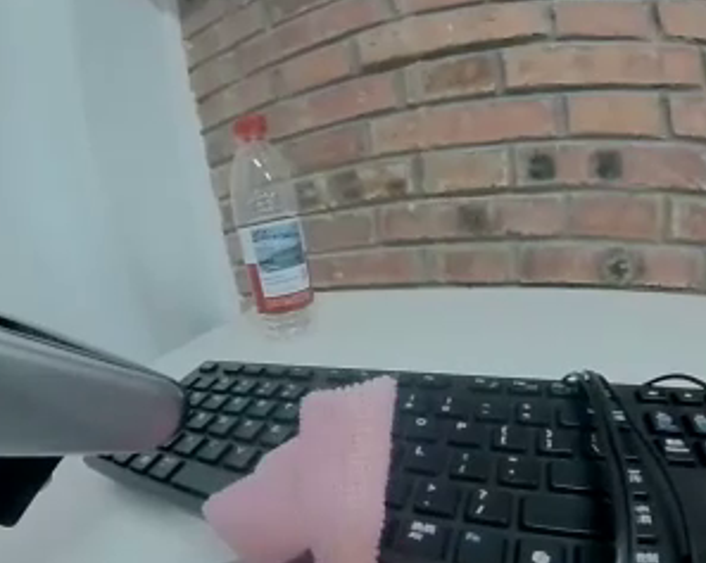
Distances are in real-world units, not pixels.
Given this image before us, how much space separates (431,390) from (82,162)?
1.805ft

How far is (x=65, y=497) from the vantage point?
0.160 meters

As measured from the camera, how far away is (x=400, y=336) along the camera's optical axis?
339 millimetres

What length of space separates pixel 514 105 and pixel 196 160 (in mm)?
497

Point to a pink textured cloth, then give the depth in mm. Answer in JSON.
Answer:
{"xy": [343, 469], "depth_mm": 84}

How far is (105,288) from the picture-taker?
18.27 inches

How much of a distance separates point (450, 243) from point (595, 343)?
0.813 ft

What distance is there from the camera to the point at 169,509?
147 millimetres

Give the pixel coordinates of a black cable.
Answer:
(621, 507)

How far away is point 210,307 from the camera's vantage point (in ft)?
2.039

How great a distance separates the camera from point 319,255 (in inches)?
22.42

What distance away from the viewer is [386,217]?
1.675 feet

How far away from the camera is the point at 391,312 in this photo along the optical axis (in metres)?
0.417

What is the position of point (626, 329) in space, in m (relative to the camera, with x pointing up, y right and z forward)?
(-0.031, 0.249, 0.283)

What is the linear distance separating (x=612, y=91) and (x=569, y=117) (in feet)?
0.197

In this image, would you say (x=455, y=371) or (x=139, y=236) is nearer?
(x=455, y=371)

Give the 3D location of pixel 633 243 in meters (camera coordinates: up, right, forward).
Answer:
(0.062, 0.335, 0.382)

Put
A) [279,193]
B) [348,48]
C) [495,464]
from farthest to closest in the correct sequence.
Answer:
[348,48] > [279,193] > [495,464]

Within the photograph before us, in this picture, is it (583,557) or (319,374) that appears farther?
(319,374)
